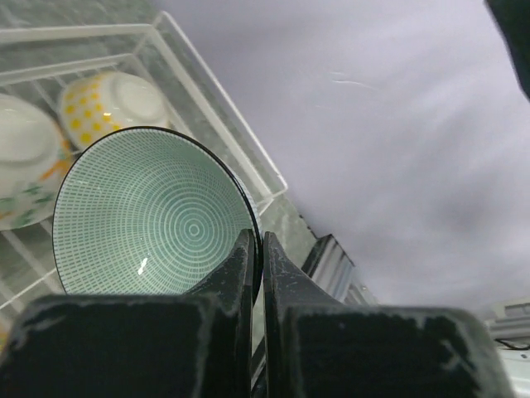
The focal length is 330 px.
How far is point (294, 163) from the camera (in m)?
0.65
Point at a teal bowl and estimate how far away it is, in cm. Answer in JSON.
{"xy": [153, 211], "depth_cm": 18.3}
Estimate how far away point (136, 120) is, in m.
0.33
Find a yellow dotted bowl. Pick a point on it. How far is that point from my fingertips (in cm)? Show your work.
Where the fingertips would meet: pixel (266, 242), depth ~ 14.9 cm
Yellow dotted bowl: pixel (105, 103), depth ~ 31.6 cm
Forward = object depth - fingertip depth = 31.6 - 14.9 = 16.7 cm
Right of the fingertips ~ -15.7 cm
Down from the fingertips ~ -11.5 cm
Straight-line distance = sqrt(forward**2 + right**2 + down**2) = sqrt(16.7**2 + (-15.7)**2 + (-11.5)**2) = 25.6 cm
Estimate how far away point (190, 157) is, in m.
0.15
